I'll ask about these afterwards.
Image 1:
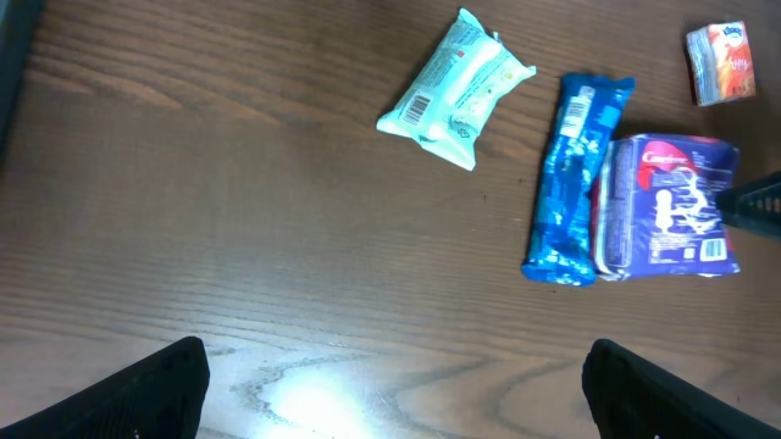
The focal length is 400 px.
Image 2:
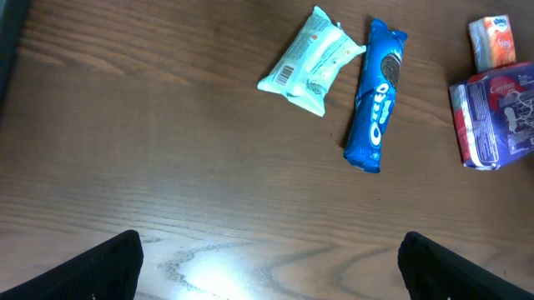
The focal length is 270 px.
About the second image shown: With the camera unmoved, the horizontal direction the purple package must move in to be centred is left.
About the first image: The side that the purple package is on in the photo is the right.
